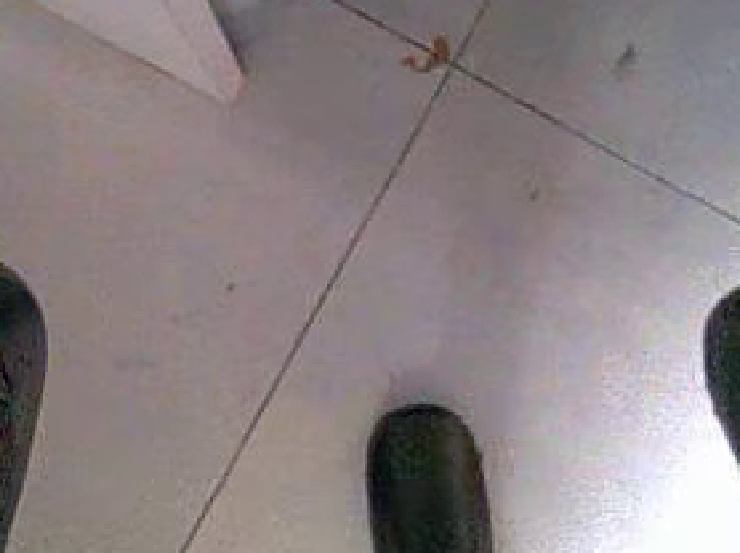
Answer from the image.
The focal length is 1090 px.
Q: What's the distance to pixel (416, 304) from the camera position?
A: 25.8 inches
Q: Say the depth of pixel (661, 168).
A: 25.8 inches
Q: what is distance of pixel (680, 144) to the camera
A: 25.8 inches
